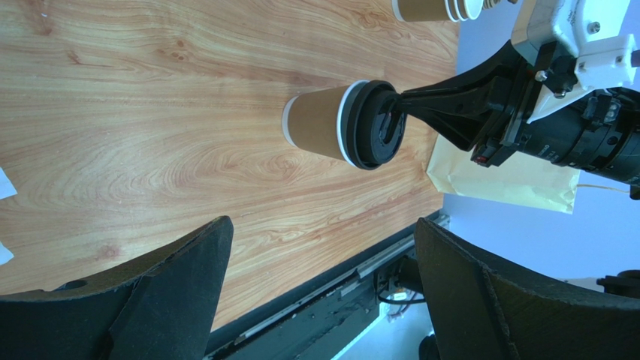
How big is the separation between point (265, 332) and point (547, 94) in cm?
37.6

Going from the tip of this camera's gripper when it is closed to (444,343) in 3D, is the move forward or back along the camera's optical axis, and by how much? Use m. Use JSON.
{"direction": "back", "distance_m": 0.039}

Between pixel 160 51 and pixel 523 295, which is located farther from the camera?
pixel 160 51

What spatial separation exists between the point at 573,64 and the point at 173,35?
27.5 cm

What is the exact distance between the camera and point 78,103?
0.22 m

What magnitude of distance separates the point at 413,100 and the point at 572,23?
5.94 inches

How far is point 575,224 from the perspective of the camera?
71.6 cm

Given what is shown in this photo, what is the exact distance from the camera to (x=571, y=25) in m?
0.15

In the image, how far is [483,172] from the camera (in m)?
0.67

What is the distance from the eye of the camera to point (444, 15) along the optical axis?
47.8 cm

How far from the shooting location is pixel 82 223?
23.4cm

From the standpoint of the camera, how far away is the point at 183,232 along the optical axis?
297mm

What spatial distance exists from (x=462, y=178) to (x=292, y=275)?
44.4 centimetres

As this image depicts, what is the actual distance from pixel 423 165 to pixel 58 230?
63.4 cm

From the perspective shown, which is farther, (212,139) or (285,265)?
(285,265)

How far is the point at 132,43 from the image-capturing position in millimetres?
242

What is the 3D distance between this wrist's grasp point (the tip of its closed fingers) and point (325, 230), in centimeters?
32.2

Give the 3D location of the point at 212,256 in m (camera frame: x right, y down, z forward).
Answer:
(-0.042, 0.028, 0.122)

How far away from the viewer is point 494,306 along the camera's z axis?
0.08 meters

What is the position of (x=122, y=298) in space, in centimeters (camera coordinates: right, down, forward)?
(-4.3, 2.5, 6.8)

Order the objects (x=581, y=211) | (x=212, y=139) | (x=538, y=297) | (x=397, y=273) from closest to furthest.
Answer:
(x=538, y=297) → (x=212, y=139) → (x=397, y=273) → (x=581, y=211)

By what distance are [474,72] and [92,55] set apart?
0.28m

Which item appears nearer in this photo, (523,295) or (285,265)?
(523,295)

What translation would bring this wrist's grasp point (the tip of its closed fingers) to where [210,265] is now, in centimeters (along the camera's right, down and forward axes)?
(-4.1, 1.2, -2.9)

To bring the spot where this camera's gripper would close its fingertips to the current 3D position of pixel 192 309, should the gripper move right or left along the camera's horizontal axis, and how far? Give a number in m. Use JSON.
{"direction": "left", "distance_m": 0.042}

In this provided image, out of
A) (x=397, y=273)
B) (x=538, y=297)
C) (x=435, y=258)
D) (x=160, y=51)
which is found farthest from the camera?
(x=397, y=273)

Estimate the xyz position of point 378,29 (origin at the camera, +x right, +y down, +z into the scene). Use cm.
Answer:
(8.1, -23.6, 49.7)
